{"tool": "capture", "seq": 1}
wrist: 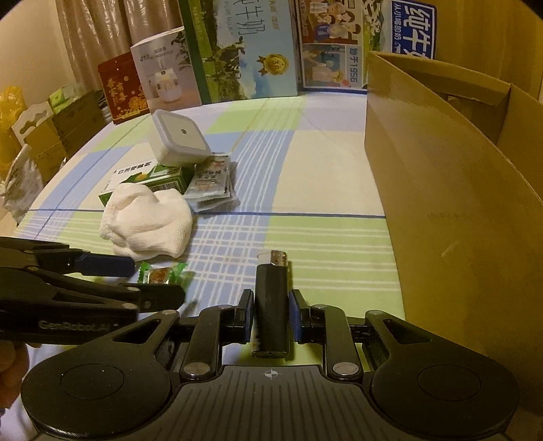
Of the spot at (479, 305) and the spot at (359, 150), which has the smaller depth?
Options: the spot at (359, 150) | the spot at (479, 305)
the spot at (479, 305)
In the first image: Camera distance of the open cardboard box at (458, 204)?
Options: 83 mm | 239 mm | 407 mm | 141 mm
83 mm
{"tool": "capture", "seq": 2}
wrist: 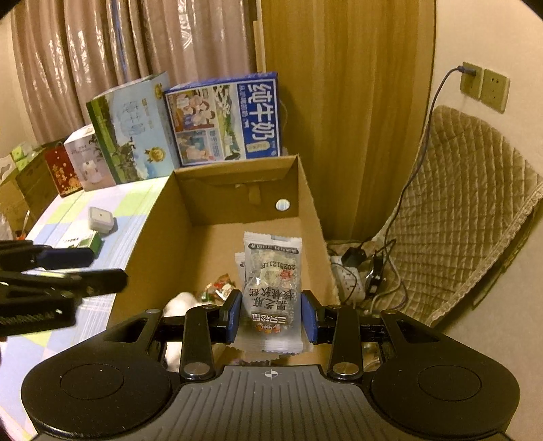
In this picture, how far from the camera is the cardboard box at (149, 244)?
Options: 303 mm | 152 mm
303 mm
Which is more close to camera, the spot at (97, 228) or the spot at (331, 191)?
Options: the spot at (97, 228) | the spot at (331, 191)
the spot at (97, 228)
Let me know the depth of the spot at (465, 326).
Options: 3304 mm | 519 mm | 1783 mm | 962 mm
519 mm
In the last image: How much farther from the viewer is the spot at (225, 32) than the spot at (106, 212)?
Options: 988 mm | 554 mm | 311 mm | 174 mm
554 mm
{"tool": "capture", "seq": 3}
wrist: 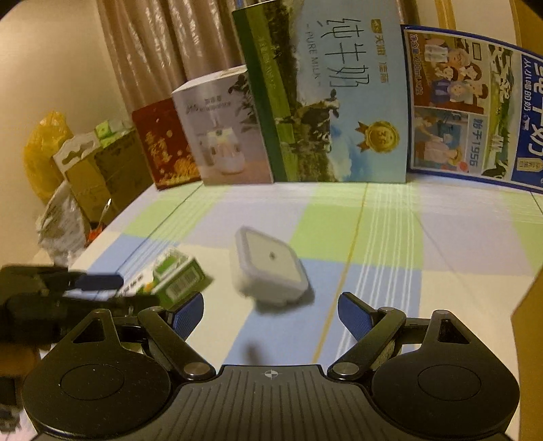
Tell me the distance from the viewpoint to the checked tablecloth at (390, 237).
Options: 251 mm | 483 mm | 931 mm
251 mm
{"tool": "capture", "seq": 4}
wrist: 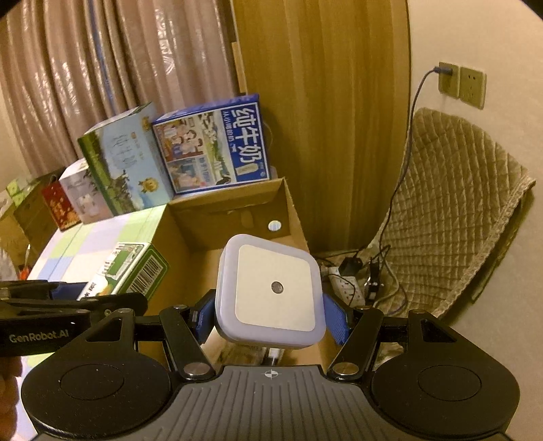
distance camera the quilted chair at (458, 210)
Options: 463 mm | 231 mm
463 mm
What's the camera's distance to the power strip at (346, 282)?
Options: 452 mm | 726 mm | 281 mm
726 mm
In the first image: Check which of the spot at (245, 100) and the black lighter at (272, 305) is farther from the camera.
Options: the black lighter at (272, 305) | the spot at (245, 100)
the spot at (245, 100)
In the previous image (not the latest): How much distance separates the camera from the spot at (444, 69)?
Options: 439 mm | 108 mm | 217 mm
217 mm
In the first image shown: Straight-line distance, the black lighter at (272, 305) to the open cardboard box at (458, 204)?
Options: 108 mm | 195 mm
108 mm
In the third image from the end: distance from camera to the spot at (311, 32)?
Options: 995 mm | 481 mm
481 mm
